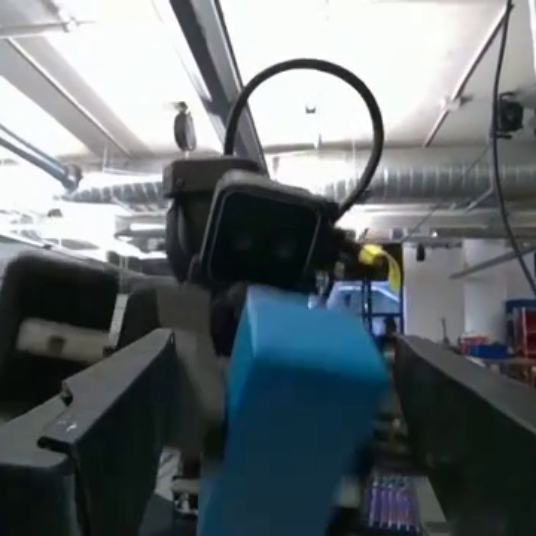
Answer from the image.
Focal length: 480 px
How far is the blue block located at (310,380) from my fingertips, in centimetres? Approx. 1.2 centimetres.
